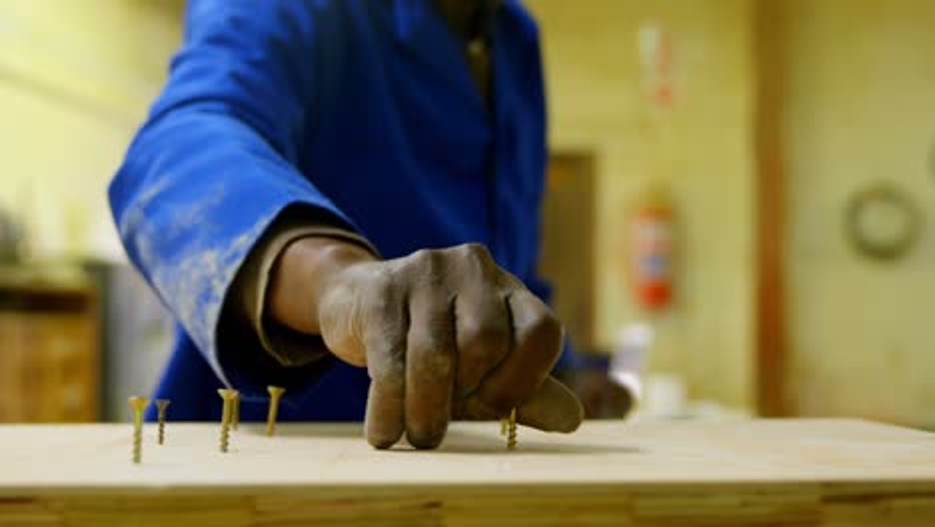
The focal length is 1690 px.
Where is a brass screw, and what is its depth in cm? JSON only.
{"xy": [138, 424], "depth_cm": 118.6}
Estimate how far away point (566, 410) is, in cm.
124.4
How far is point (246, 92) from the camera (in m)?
1.604
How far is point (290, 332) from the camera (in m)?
1.358
